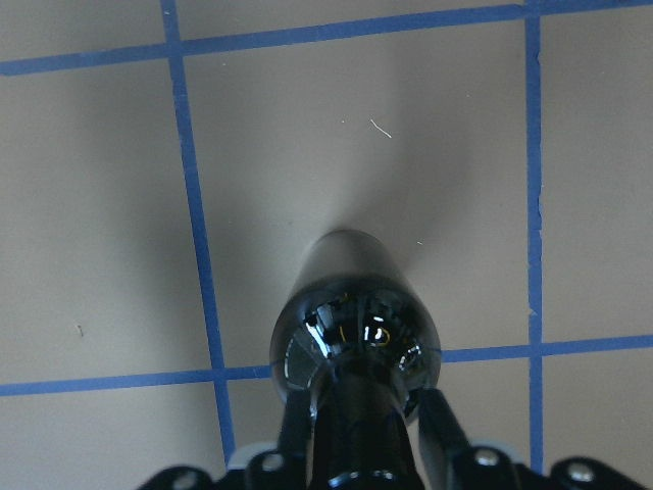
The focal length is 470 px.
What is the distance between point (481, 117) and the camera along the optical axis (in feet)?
1.060

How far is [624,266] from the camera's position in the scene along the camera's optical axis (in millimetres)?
339

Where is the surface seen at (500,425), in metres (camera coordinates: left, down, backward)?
(-0.130, 0.142, -0.365)

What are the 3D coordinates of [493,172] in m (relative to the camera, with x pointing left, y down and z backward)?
(-0.112, -0.049, -0.330)

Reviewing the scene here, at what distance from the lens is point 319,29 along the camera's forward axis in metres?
0.316

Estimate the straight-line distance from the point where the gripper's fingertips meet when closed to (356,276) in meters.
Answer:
0.060

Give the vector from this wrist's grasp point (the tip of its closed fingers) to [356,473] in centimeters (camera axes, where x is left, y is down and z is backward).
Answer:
(0.5, -0.7, 5.1)

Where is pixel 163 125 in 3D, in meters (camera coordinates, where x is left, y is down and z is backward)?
(0.119, -0.082, -0.331)

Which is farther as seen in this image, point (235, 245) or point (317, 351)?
point (235, 245)

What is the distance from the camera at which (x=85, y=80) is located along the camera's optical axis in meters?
0.327

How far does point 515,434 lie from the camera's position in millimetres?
366

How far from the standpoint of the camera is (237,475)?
4.55 inches

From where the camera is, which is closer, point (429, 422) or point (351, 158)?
point (429, 422)

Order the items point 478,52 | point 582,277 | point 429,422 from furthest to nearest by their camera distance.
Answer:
1. point 582,277
2. point 478,52
3. point 429,422

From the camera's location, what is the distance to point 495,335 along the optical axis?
351mm

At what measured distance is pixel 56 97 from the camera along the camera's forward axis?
12.98 inches

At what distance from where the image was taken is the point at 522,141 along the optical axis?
325mm

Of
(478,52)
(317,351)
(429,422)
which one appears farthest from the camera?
(478,52)

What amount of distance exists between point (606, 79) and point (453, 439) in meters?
0.294

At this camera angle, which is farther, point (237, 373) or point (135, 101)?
point (237, 373)

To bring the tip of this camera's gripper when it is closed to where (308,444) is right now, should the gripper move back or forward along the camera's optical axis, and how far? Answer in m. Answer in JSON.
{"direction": "back", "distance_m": 0.031}

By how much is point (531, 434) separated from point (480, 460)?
29.8 cm

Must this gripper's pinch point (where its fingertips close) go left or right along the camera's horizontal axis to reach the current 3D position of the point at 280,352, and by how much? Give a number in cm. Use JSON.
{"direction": "left", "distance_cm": 3.2}

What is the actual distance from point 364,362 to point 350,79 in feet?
0.715

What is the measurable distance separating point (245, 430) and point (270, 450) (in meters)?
0.280

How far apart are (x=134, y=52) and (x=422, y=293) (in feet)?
0.867

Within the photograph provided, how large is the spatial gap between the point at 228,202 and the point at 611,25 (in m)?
0.286
